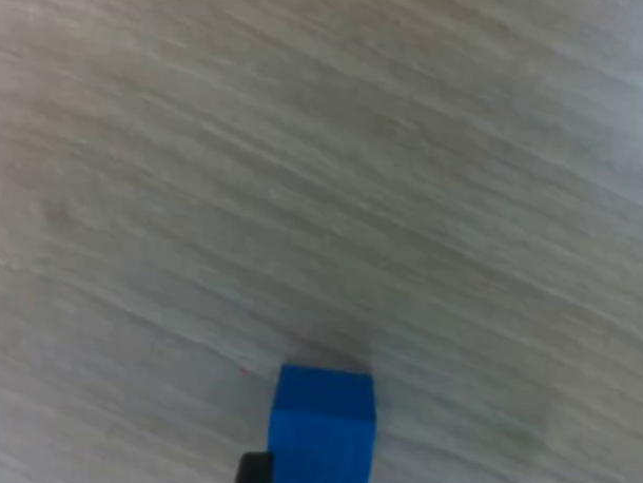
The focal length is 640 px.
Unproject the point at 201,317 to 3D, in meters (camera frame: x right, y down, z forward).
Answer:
(-0.032, 0.021, 0.175)

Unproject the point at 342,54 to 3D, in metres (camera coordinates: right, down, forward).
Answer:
(0.005, -0.045, 0.155)

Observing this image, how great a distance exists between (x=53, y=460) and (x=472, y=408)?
121 mm

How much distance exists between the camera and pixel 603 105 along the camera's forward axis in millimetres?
155

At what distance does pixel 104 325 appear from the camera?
6.96 inches

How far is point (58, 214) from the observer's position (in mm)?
169

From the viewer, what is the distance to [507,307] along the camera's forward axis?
0.169 meters

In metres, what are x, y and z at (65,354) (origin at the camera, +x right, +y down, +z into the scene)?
(-0.070, 0.031, 0.180)

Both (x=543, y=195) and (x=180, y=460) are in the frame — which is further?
(x=180, y=460)

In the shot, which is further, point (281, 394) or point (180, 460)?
point (180, 460)

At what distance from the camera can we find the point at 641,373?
172 mm

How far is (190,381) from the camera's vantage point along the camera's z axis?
18.0 centimetres

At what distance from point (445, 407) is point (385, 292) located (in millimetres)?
37

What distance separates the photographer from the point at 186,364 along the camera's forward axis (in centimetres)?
17.9

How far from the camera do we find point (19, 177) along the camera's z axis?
16.7cm

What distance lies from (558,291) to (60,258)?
131 millimetres

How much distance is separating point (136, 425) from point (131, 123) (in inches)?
3.33

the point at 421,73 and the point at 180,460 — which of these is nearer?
the point at 421,73

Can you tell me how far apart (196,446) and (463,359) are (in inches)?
3.13

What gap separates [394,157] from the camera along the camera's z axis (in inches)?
6.32

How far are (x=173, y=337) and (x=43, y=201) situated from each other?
0.160 feet
